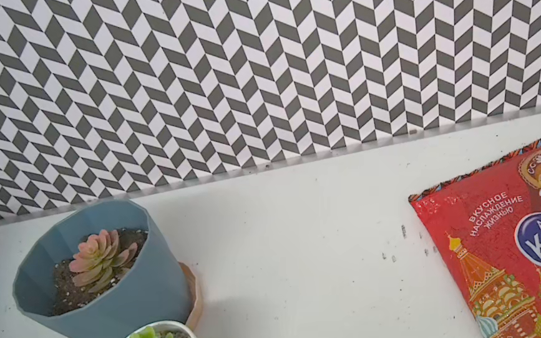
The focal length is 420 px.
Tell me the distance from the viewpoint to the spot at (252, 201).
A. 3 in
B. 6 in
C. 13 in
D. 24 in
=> D.
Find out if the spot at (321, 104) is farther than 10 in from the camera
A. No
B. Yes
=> B.
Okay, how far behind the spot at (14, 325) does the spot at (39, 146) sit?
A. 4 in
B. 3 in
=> A.
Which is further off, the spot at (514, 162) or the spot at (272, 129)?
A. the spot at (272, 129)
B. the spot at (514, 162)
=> A.
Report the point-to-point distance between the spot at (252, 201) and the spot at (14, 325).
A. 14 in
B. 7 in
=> A.
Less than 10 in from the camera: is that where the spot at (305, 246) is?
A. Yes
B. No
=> B.
